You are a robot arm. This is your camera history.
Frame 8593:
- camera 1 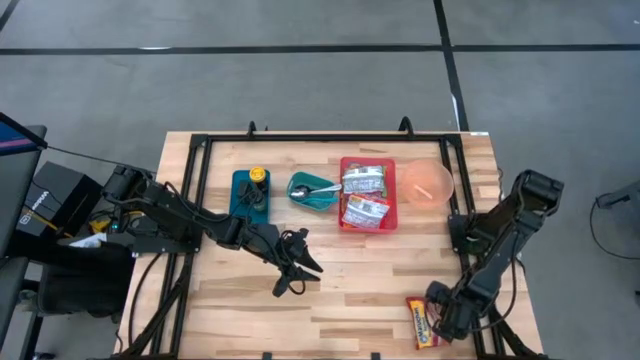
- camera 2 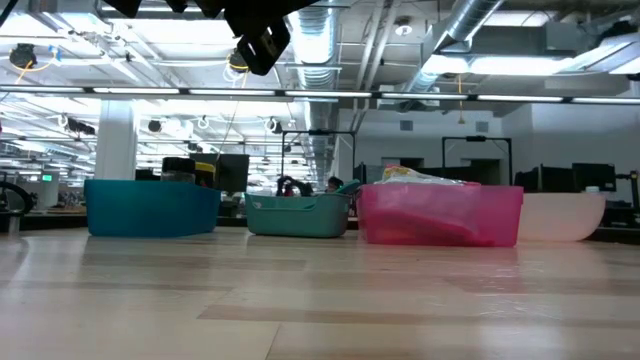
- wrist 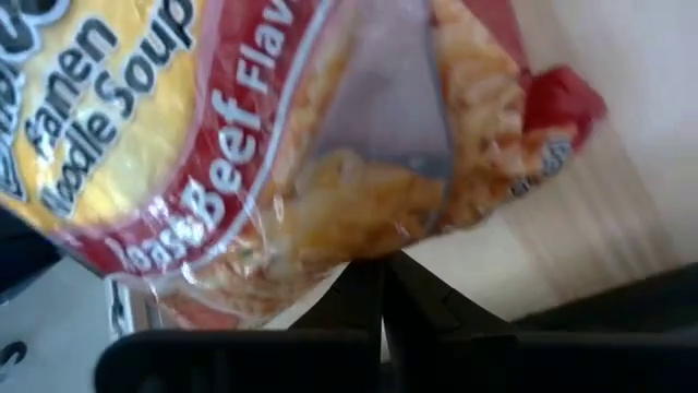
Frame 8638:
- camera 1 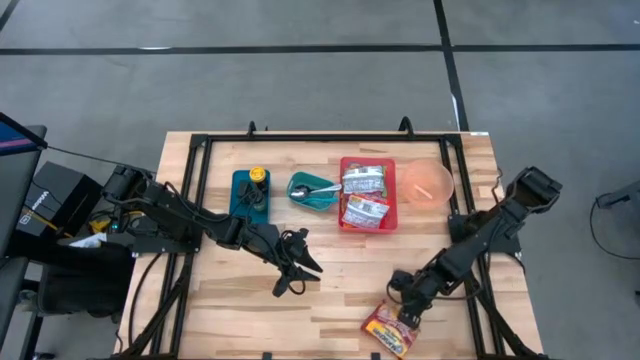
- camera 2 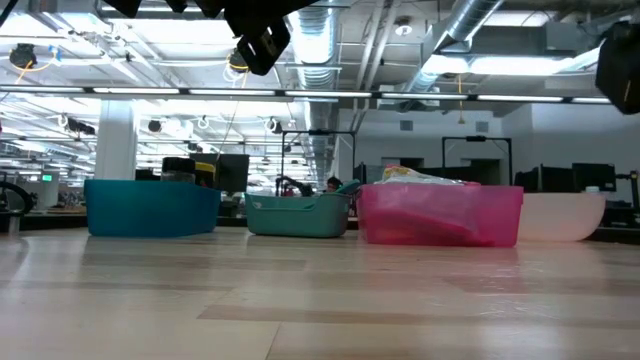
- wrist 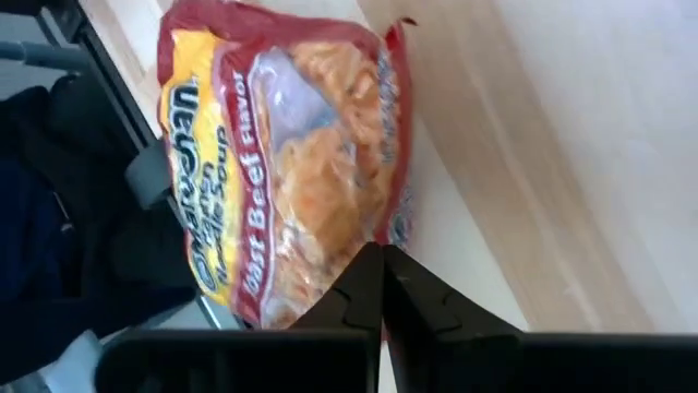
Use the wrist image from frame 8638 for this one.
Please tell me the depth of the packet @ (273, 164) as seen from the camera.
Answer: about 4.3 inches
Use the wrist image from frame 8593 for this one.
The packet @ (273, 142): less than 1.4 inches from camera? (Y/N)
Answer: N
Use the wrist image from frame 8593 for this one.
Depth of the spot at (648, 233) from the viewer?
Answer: about 4.2 inches
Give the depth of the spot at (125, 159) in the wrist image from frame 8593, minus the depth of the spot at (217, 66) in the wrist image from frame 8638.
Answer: -1.9 inches
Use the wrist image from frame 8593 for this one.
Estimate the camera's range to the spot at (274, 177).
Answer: about 2.6 inches
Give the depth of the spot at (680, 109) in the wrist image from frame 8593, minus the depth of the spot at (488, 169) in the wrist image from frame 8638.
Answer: -1.4 inches
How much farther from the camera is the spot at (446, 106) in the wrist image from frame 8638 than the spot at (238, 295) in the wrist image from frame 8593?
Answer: 1.3 inches
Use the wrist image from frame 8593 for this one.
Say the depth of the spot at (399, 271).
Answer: about 3.3 inches
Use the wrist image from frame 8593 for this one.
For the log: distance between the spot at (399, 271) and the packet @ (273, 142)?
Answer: about 1.7 inches
